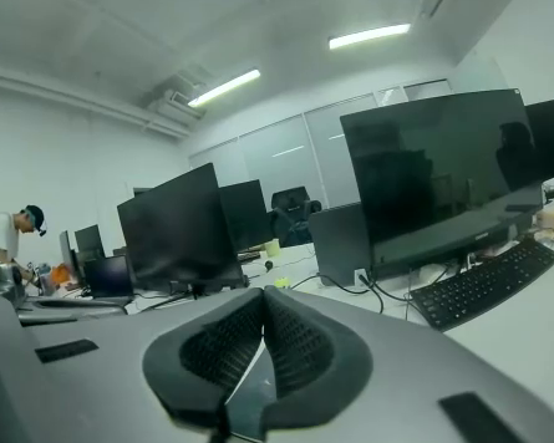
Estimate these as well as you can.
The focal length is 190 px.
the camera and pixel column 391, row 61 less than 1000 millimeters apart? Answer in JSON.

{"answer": false}

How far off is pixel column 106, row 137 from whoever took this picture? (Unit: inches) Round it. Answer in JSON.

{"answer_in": 84}

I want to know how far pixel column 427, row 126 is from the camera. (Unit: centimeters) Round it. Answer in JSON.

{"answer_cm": 36}

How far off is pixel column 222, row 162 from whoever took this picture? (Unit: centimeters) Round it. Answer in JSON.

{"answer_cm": 347}

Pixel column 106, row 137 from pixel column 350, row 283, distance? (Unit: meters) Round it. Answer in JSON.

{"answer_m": 3.64}

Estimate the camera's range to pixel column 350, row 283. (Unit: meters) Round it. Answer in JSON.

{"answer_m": 0.60}

